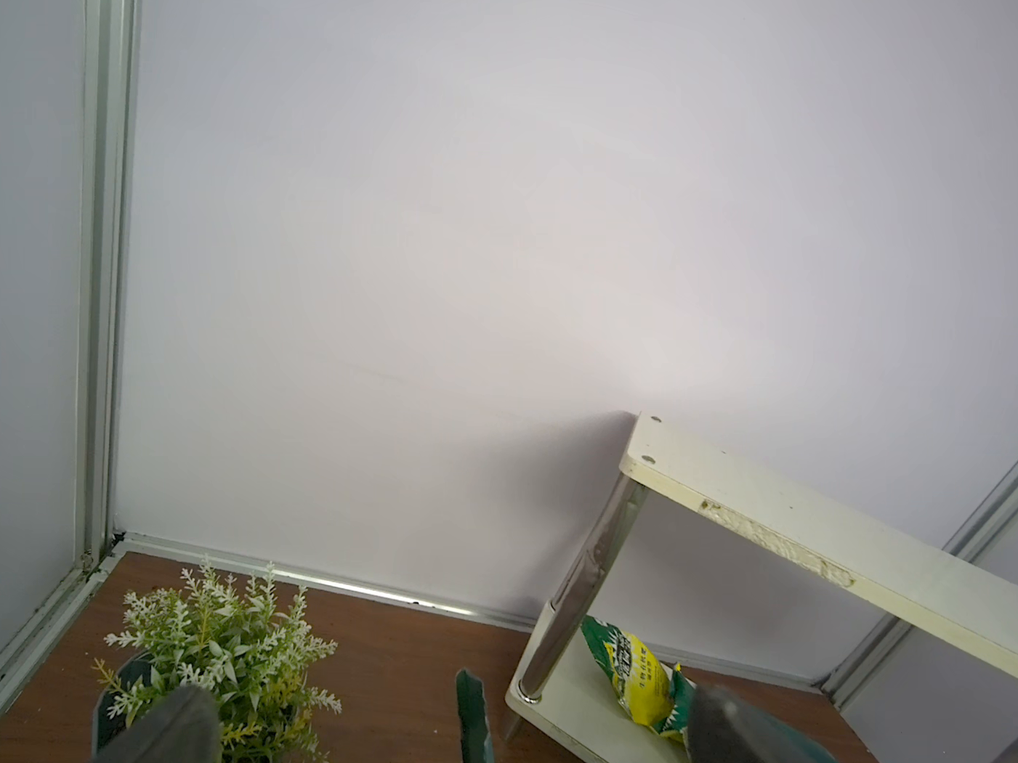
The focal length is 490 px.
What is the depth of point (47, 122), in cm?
39.4
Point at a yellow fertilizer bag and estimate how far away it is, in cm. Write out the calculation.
Pixel: (654, 690)
Endpoints: (618, 700), (651, 652)
Size in the image = √((651 - 618)² + (700 - 652)²) = 58 px
Actual size ≈ 6.2 cm
Depth = focal length · actual size / size in the image = 490 · 6.2 / 58 = 52.4 cm
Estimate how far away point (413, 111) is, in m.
0.472
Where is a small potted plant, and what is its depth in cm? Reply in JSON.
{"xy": [213, 636], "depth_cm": 33.7}
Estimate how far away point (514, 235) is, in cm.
52.0
